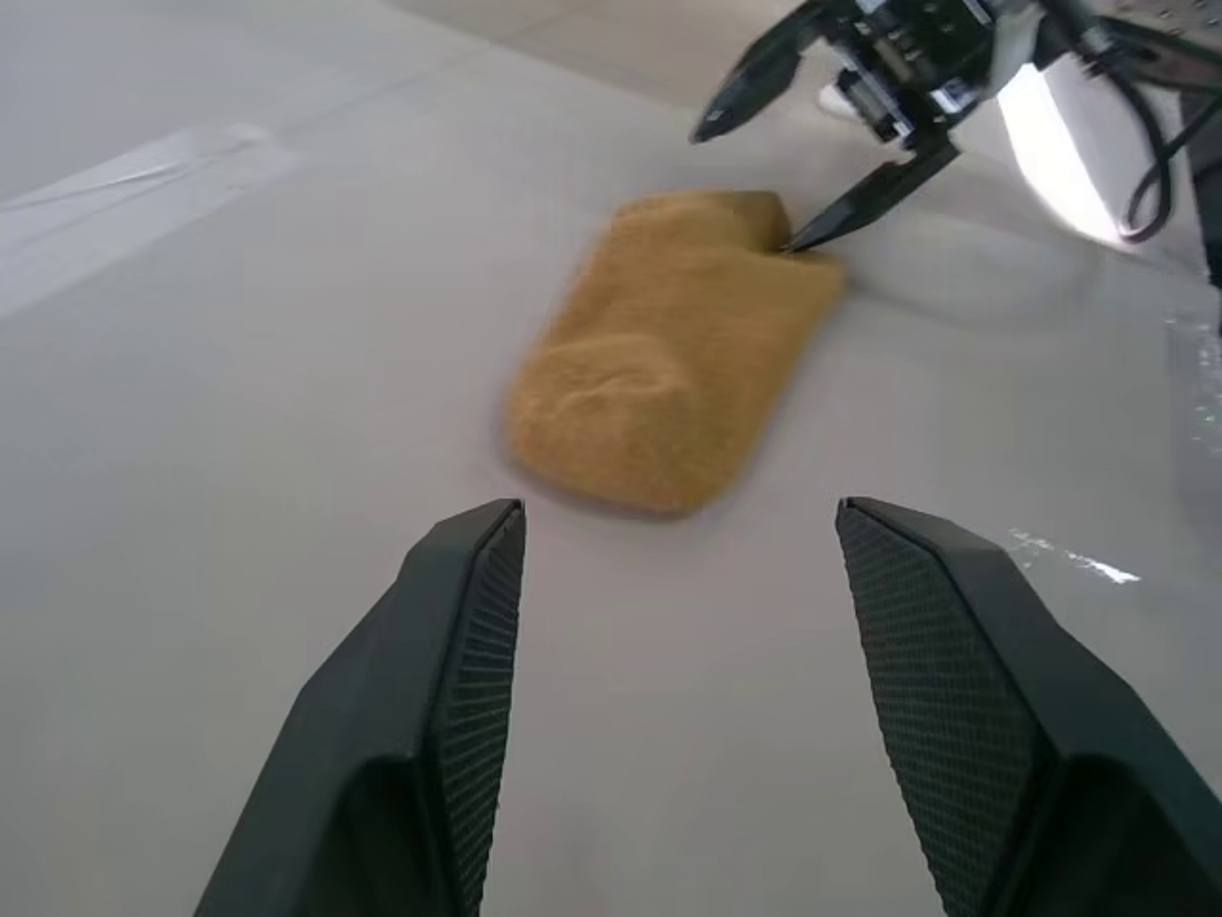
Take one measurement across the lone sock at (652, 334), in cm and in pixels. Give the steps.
True span ≈ 7.6 cm
Edge pixels: (570, 288), (779, 404)
Span in the image = √((779 − 570)² + (404 − 288)²) = 239 px
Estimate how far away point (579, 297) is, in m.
0.240
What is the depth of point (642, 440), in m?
0.191
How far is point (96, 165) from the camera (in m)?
0.279
